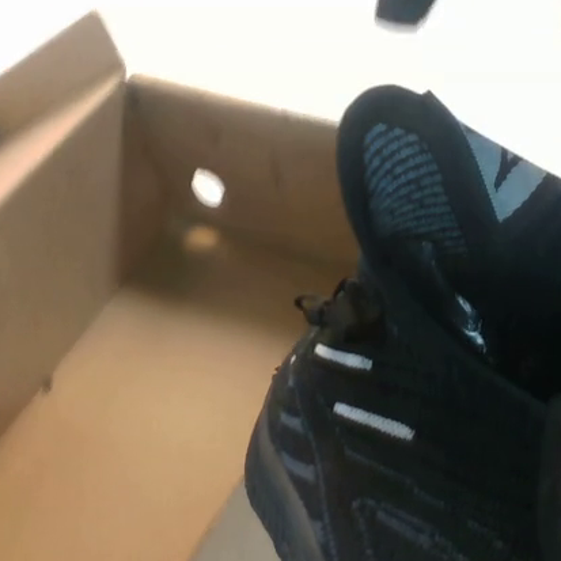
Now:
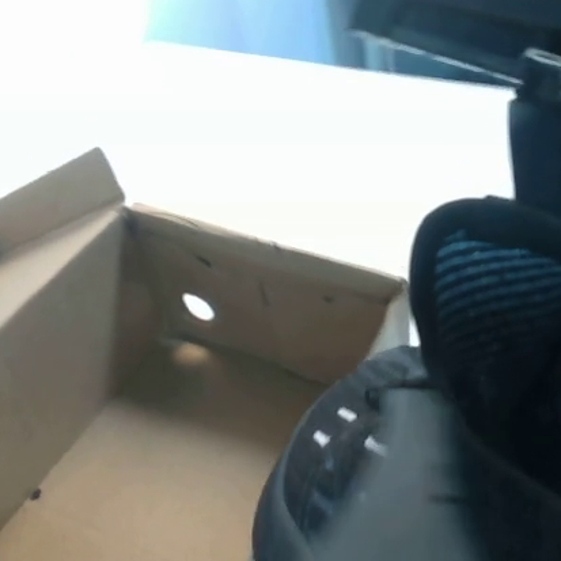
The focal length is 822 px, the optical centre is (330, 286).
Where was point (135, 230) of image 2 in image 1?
[137, 103]
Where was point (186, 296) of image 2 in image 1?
[194, 176]
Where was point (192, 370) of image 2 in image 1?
[203, 254]
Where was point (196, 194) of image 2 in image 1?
[201, 74]
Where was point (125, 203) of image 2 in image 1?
[126, 73]
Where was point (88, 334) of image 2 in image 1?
[92, 217]
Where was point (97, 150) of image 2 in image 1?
[93, 13]
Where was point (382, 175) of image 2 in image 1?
[400, 48]
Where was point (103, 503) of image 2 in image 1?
[117, 390]
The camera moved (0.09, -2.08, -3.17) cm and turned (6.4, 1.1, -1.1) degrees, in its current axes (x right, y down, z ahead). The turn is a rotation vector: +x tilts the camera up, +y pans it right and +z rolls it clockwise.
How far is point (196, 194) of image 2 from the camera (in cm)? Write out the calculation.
In image 1: (201, 74)
Lens distortion: small
With the camera's turn undone = (201, 74) rotated by (-6.4, -1.1, 1.1) degrees = (191, 167)
Shift in y = 167 - 194 = -27 px
Pixels from centre = 167 - 286 = -119 px
Depth = (focal length * move down - pixels from centre * move ahead) / shift = (822 * (-2.08) - (-119) * (-3.17)) / (-27) = (-1709.76 - 377.23) / (-27) = -2086.99 / (-27) = 77.3 cm
